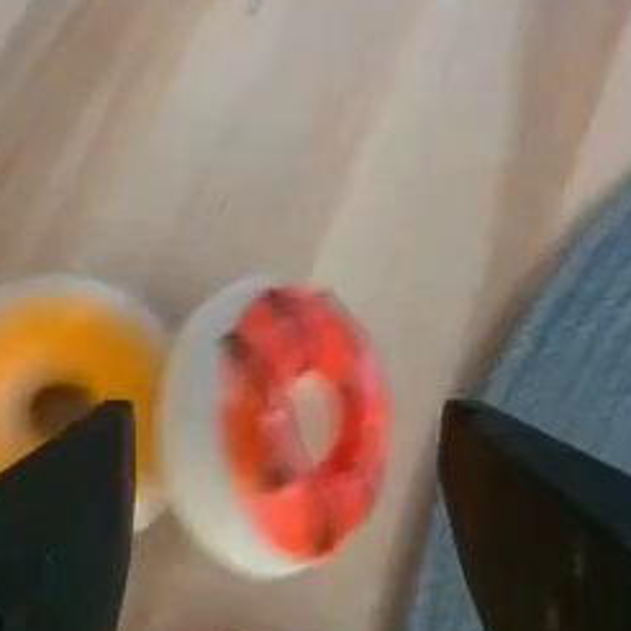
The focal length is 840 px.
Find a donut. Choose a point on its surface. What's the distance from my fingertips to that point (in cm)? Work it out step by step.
Where the fingertips would meet: at (305, 446), depth ≈ 10.9 cm
Donut: at (273, 488), depth ≈ 12.4 cm
Forward = object depth - fingertip depth = 12.4 - 10.9 = 1.5 cm
Right of the fingertips ≈ -0.3 cm
Down from the fingertips ≈ 0.9 cm
Distance = √(forward² + right² + down²) = √(1.5² + (-0.3)² + 0.9²) = 1.8 cm
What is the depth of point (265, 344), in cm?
12.7
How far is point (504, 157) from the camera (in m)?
0.181
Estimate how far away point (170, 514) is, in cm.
14.9
